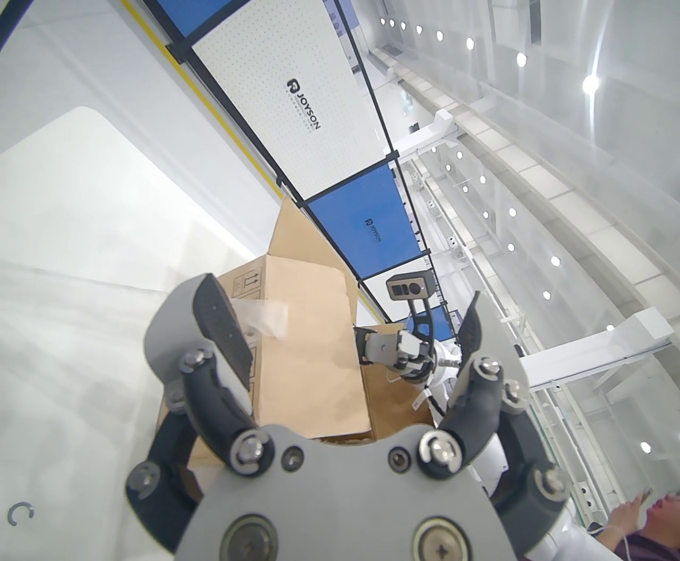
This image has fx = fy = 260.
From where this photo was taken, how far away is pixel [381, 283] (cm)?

375.0 cm

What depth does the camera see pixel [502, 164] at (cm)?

534.9 cm

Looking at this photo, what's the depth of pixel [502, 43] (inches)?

166.1 in

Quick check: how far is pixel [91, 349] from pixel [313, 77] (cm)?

226.9 cm

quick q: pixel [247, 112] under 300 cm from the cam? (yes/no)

Yes

